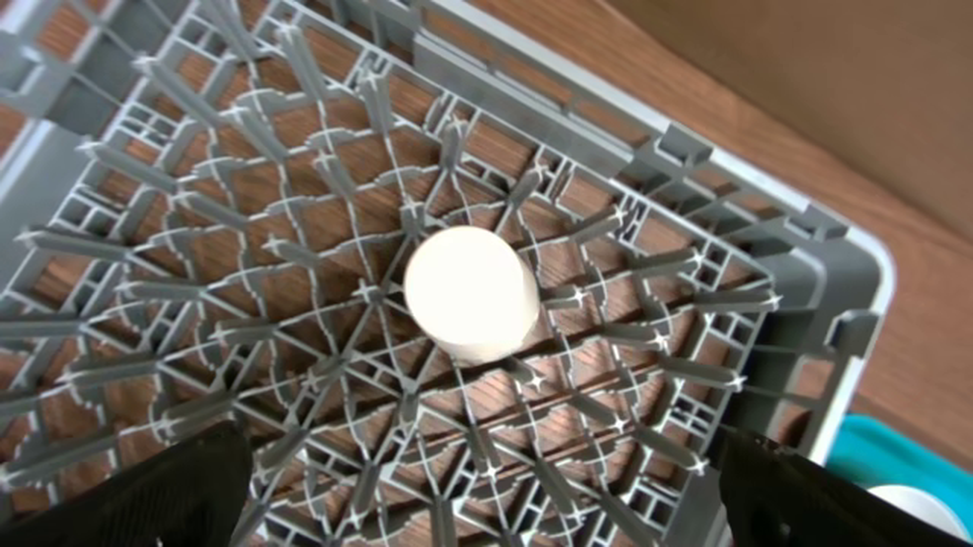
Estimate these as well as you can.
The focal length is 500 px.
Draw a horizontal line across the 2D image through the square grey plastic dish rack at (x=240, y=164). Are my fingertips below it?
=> yes
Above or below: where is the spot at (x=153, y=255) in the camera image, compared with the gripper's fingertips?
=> above
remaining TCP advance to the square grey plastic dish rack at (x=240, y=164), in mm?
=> 257 millimetres
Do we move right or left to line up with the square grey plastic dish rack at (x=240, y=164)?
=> left
